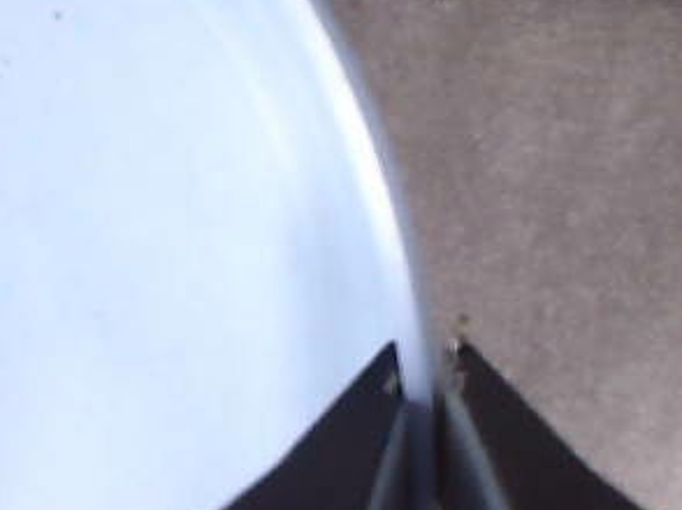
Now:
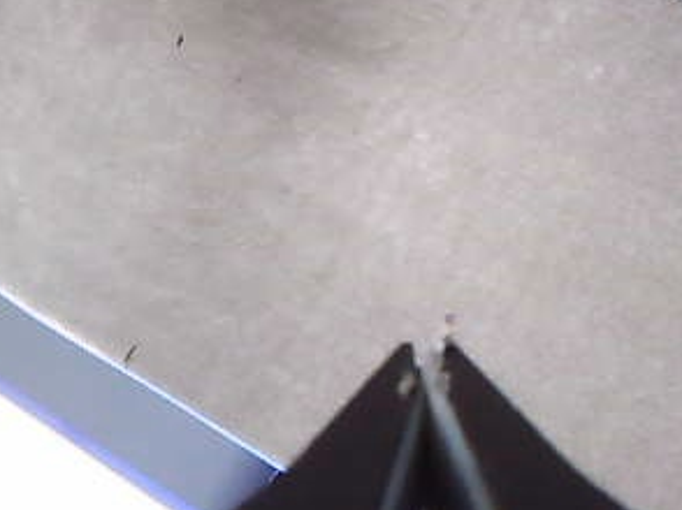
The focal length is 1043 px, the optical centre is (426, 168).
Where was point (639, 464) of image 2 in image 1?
out of view
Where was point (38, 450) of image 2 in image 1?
out of view
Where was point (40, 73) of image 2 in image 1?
out of view
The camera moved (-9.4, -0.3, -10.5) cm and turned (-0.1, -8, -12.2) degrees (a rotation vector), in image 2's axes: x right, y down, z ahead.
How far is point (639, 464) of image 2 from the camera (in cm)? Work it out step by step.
In image 1: out of view, so can't triangulate
Depth: about 40.5 cm
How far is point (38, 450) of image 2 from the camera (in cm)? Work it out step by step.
In image 1: out of view, so can't triangulate
Depth: about 53.7 cm
